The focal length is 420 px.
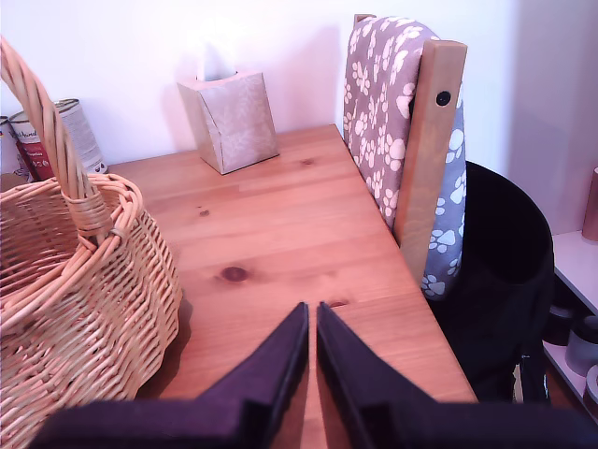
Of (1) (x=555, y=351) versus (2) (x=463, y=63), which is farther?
(1) (x=555, y=351)

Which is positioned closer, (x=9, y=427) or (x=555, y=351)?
(x=9, y=427)

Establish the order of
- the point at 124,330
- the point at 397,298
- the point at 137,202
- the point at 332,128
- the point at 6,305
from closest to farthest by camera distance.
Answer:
the point at 6,305
the point at 124,330
the point at 137,202
the point at 397,298
the point at 332,128

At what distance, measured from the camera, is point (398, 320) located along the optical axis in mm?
311

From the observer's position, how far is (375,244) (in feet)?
1.304

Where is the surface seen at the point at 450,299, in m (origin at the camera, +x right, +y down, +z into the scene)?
(0.169, 0.084, 0.492)

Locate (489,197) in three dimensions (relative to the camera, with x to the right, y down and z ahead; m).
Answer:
(0.206, -0.033, 0.476)

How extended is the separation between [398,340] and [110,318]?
185 mm

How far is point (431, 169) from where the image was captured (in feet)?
1.205

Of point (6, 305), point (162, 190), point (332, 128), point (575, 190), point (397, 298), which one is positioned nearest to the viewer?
point (6, 305)

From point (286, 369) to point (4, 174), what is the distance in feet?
2.203

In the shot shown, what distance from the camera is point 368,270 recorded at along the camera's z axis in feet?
1.199

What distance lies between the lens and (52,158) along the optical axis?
216 millimetres

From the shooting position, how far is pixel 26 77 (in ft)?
0.671

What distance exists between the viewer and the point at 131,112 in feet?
2.278

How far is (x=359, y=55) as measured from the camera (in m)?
0.544

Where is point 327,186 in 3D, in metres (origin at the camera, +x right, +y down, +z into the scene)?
(0.027, -0.050, 0.522)

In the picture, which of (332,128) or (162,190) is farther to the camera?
(332,128)

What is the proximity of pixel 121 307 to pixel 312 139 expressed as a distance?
48.0 cm

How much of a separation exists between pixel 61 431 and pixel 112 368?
0.214 meters

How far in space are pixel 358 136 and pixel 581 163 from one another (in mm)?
544

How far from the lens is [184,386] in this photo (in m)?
0.292

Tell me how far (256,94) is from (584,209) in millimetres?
744
